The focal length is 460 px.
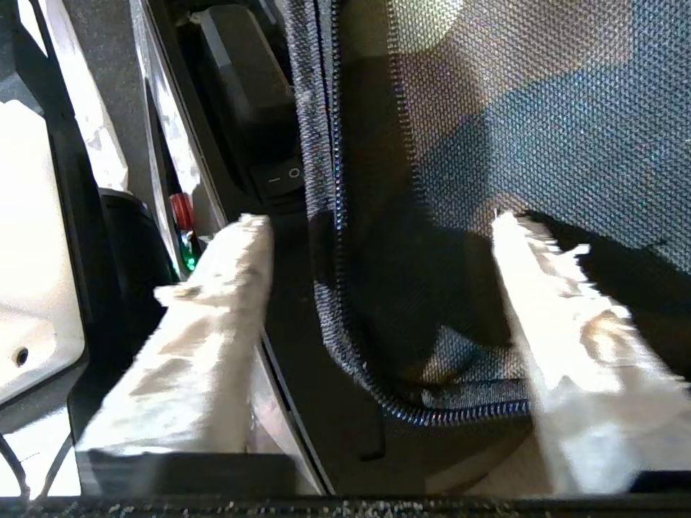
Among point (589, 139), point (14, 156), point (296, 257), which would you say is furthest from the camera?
point (14, 156)

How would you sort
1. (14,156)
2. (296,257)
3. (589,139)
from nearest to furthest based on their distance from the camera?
(589,139)
(296,257)
(14,156)

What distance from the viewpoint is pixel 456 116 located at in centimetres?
10.0

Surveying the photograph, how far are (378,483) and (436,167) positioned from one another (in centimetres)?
20.7

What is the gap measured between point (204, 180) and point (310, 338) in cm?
8.9

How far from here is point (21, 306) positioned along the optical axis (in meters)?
0.248

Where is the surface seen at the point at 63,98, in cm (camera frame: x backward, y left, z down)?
(-39.3, 23.9, -13.6)

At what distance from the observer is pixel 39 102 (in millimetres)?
366

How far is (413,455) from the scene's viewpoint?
0.854ft

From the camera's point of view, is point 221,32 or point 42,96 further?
point 42,96

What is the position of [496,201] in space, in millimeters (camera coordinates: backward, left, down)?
(-102, -33, -12)

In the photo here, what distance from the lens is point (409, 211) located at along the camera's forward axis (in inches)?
4.21

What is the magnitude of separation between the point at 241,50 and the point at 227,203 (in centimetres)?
9.8

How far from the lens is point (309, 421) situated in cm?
22.4

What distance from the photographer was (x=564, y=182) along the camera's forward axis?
0.095 m

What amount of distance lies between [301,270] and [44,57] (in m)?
0.375

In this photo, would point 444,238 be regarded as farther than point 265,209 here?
No

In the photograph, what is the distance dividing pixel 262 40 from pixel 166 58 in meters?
0.053

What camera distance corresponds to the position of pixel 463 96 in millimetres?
99

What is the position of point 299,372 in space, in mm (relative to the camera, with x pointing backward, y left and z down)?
(-216, 21, 53)

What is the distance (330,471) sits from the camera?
0.236m

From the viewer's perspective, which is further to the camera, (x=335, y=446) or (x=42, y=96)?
(x=42, y=96)
